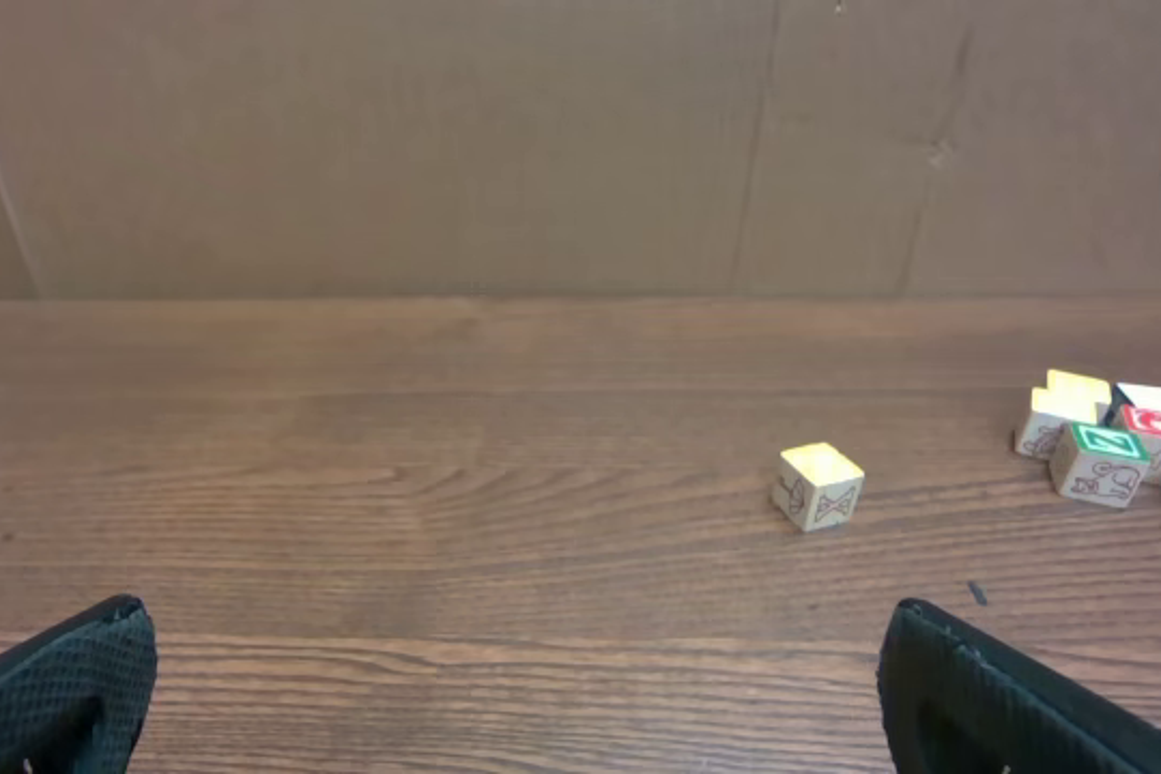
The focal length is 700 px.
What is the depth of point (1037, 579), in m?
0.321
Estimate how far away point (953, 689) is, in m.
0.075
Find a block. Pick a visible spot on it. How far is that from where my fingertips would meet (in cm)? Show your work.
Where the fingertips would meet: pixel (502, 636), depth ≈ 9.5 cm
Block: pixel (818, 486), depth ≈ 34.0 cm
Forward = object depth − fingertip depth = 34.0 − 9.5 = 24.5 cm
Right of the fingertips ≈ 15.2 cm
Down from the fingertips ≈ 1.4 cm
Distance = √(forward² + right² + down²) = √(24.5² + 15.2² + 1.4²) = 28.9 cm
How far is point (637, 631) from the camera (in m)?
0.302
